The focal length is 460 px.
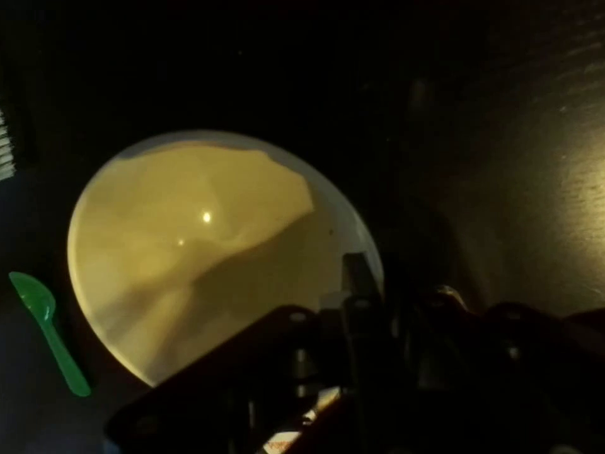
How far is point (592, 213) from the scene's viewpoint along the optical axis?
9.19 inches

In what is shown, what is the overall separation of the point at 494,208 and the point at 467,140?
0.135 ft

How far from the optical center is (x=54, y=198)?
0.323 meters

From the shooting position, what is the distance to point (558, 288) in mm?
260

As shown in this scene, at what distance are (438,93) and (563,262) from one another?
0.116m

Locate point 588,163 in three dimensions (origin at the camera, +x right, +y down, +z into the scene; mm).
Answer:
(135, -30, 222)

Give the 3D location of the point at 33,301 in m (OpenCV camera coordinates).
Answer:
(-0.223, 0.061, 0.377)

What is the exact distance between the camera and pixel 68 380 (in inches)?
17.03

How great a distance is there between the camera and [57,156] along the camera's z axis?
30.2cm

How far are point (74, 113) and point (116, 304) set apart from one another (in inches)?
5.84

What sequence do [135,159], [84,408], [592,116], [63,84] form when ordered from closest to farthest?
[135,159] → [592,116] → [63,84] → [84,408]

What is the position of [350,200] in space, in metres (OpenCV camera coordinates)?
(0.027, -0.015, 0.264)

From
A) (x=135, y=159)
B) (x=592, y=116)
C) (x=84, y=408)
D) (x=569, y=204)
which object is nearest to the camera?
(x=135, y=159)

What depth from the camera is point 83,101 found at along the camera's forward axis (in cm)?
27.4

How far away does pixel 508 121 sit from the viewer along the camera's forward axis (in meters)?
0.220

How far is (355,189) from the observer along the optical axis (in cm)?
26.0

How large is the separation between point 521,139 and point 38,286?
0.363 m

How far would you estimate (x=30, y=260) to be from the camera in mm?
366

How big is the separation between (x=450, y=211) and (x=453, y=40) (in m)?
0.088

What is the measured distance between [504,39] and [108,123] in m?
0.219

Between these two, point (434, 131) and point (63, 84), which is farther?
point (63, 84)

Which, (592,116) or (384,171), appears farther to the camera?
(384,171)

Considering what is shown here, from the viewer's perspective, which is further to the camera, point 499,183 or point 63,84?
point 63,84
